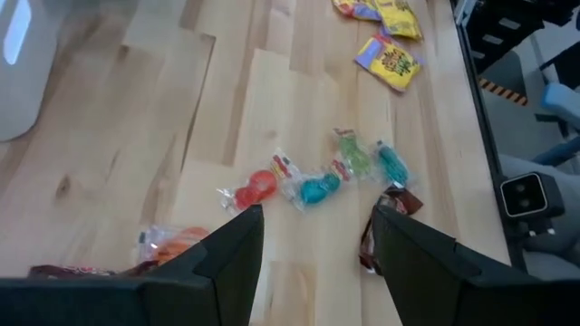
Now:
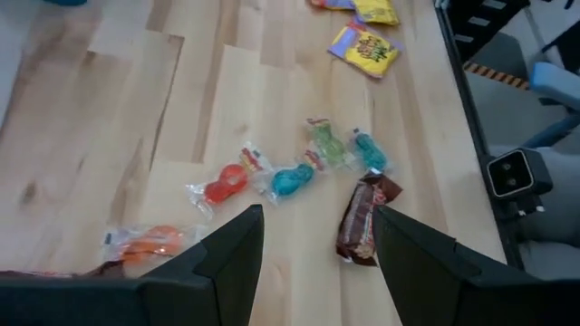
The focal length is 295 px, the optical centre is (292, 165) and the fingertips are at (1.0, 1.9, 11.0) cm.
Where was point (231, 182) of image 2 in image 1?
[261, 188]
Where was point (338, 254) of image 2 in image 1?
[361, 264]
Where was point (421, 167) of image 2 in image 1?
[439, 183]
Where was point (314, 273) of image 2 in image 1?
[337, 282]
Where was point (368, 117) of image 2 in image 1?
[391, 130]
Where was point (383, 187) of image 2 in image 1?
[405, 201]
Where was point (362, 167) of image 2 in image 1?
[385, 180]
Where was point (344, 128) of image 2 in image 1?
[369, 139]
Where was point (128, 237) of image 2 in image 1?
[161, 237]
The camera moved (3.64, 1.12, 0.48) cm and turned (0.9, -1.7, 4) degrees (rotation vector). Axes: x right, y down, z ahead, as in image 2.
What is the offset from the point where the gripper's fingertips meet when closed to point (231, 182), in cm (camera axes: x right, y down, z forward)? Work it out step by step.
In image 1: (261, 188)
Lens distortion: small
Corrected for the turn = (261, 188) rotated by (-0.9, 1.7, -4) degrees = (272, 194)
Shift in x = 272 − 231 = 41 px
Pixels from centre = 272 − 292 = -20 px
Depth = (focal length × move right − pixels from centre × move ahead) / shift = (295 × 3.64 − (-20) × 0.48) / 41 = (1073.8 − (-9.6)) / 41 = 1083.4 / 41 = 26.4 cm
Right of the camera = (x − centre x) × depth / focal length = (231 − 292) × 26.4 / 295 = -5.5 cm
Down from the camera = (y − centre y) × depth / focal length = (182 − 165) × 26.4 / 295 = 1.5 cm
Offset = (right, down, depth) − fingertips = (-5.5, 1.5, 26.4) − (1.0, 1.9, 11.0) = (-6.5, -0.4, 15.4) cm
Between the fingers? no
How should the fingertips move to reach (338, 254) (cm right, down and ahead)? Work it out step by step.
In image 1: (361, 264)
Lens distortion: small
Corrected for the turn = (361, 264) rotated by (-0.9, 1.7, -4) degrees = (378, 265)
Shift in x = 378 − 338 = 40 px
Pixels from centre = 378 − 292 = 86 px
Depth = (focal length × move right − pixels from centre × move ahead) / shift = (295 × 3.64 − 86 × 0.48) / 40 = (1073.8 − 41.28) / 40 = 1032.52 / 40 = 25.8 cm
Right of the camera = (x − centre x) × depth / focal length = (338 − 292) × 25.8 / 295 = 4.0 cm
Down from the camera = (y − centre y) × depth / focal length = (254 − 165) × 25.8 / 295 = 7.8 cm
Offset = (right, down, depth) − fingertips = (4.0, 7.8, 25.8) − (1.0, 1.9, 11.0) = (3.0, 5.9, 14.8) cm
Between the fingers? no
